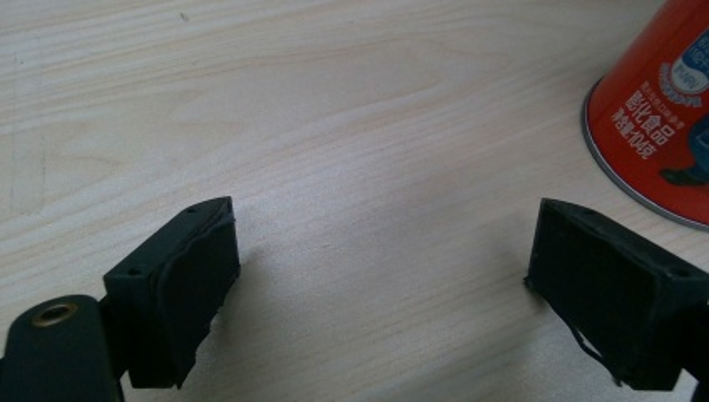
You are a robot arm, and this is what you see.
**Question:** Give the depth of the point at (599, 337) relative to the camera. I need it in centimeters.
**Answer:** about 6.9 cm

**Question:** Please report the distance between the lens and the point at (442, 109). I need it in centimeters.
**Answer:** about 13.2 cm

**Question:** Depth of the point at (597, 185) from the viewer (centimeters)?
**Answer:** about 11.7 cm

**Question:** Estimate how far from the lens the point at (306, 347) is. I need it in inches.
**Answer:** about 3.7 in

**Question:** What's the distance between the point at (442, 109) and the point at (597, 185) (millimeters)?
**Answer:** about 57 mm

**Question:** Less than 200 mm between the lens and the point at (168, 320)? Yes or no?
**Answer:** yes

